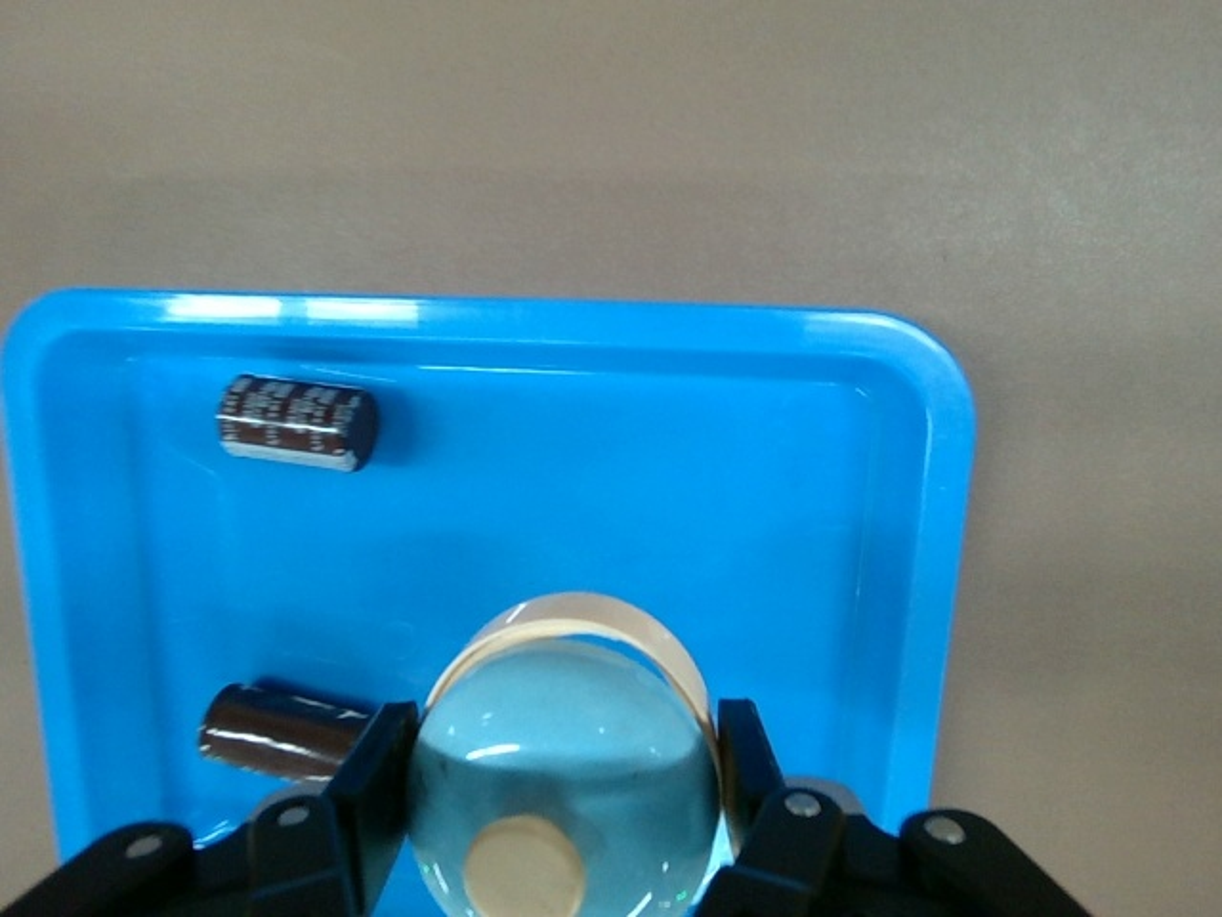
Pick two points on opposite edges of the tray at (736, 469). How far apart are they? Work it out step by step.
True size ≈ 33.0 cm
Opposite edges: (24, 574), (959, 544)
Apparent size = √((959 - 24)² + (574 - 544)²) = 935 px
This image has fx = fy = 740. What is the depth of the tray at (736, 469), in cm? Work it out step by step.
Distance = focal length × true size / apparent size = 740 × 33.0 / 935 = 26.1 cm
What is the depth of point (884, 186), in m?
0.24
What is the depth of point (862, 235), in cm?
24.3
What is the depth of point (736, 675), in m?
0.27
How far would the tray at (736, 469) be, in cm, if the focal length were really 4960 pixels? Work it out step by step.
Distance = focal length × true size / apparent size = 4960 × 33.0 / 935 = 175.1 cm
